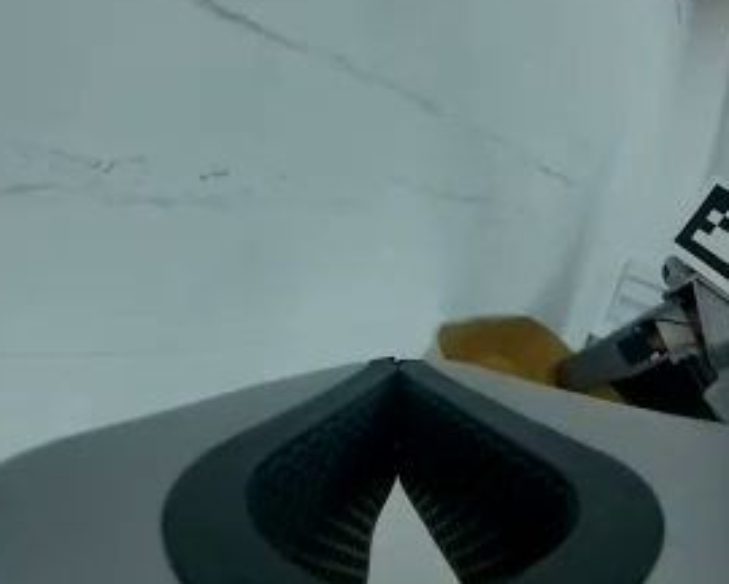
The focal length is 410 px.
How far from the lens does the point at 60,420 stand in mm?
342

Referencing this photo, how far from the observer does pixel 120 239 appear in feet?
1.018

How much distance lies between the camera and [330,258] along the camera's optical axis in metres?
0.484

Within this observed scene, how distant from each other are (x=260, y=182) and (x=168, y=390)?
22.9 cm

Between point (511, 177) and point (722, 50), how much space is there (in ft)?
9.036

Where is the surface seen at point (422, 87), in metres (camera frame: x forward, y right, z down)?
(0.462, 0.072, -0.253)

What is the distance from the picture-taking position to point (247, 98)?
0.324m

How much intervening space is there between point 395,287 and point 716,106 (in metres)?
2.909

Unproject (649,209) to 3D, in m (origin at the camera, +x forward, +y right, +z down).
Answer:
(2.371, 1.936, -0.466)

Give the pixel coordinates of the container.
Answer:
(503,347)

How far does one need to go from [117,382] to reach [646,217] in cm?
299.5

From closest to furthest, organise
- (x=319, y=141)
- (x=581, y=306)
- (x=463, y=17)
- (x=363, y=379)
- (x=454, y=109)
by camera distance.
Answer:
(x=363, y=379)
(x=319, y=141)
(x=463, y=17)
(x=454, y=109)
(x=581, y=306)

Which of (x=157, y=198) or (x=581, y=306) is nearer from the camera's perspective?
(x=157, y=198)

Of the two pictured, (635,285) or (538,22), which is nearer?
(538,22)

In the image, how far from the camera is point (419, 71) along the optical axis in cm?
44.5

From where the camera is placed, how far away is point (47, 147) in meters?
0.241

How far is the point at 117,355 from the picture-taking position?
13.93 inches

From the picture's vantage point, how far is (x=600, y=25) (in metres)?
0.792
